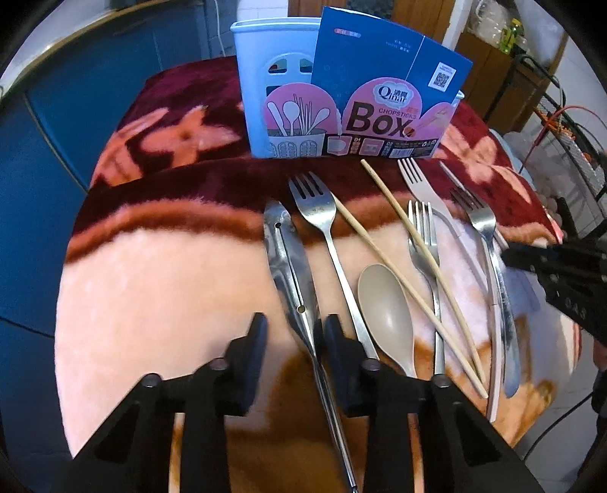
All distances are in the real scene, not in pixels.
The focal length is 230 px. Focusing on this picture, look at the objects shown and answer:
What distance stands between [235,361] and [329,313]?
62mm

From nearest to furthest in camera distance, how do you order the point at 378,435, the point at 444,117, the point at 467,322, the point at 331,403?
1. the point at 378,435
2. the point at 331,403
3. the point at 467,322
4. the point at 444,117

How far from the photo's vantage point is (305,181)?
0.159 metres

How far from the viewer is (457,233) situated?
0.489 feet

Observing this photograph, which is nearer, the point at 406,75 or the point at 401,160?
the point at 406,75

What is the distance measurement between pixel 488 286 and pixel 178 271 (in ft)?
0.719

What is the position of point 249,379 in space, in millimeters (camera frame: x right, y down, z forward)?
(-18, 44, 76)

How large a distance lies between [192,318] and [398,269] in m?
0.125

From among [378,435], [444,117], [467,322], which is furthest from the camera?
[444,117]

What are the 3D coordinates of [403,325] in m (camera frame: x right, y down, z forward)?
(0.059, 0.037, 0.118)

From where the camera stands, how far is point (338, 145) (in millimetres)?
167

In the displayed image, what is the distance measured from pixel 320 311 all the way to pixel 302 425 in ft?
0.214

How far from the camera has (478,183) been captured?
0.604ft

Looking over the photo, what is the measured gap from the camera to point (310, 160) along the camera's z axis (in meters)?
0.175

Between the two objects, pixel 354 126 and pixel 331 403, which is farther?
pixel 354 126

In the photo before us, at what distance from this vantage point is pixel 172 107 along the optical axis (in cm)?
21.0

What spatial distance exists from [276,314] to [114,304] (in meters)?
0.112

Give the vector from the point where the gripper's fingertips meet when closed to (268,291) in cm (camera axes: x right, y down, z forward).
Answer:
(-1.7, -1.7, 0.0)

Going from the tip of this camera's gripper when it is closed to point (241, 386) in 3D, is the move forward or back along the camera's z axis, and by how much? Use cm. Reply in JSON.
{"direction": "back", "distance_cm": 6.0}

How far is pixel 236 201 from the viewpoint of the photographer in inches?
6.03

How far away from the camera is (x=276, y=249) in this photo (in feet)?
0.456

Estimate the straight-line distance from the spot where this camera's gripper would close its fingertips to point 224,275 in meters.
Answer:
0.050

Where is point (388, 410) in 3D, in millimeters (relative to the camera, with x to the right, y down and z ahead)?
(26, 44, 54)

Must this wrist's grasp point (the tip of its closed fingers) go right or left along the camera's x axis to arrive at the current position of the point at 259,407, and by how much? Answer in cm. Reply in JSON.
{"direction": "left", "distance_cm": 2.0}

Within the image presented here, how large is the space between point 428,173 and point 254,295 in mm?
181

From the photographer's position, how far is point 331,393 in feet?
0.347
